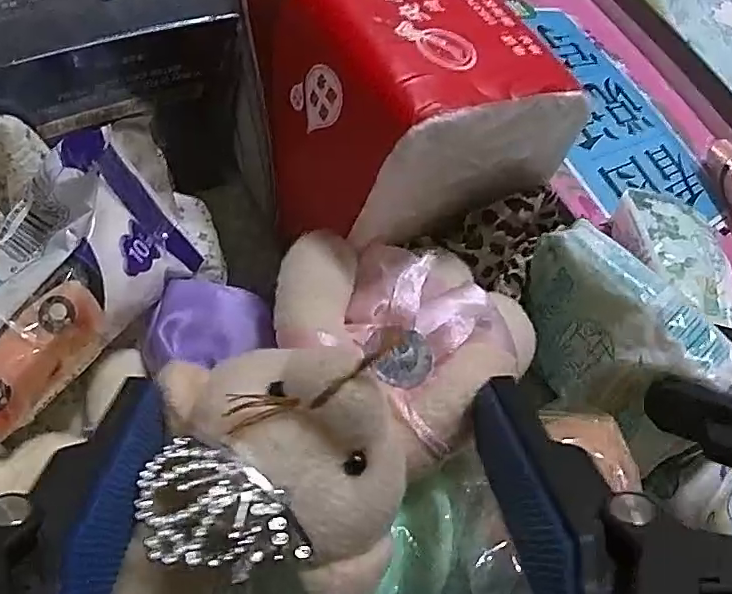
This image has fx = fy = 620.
Give me the range from the camera to the spot at 130,420.
=> 98 mm.
How far off is the spot at 444,572 from whoever took this picture?
=> 130 mm.
How far away from the viewer does the spot at 410,328 sit?
=> 133 mm.
I need to know if the spot at 573,175 is closer than 600 mm to the camera. Write 1 for yes and 0 for no.
=> 1
Could you estimate how far the spot at 198,124 is from the camera?
=> 183 mm.
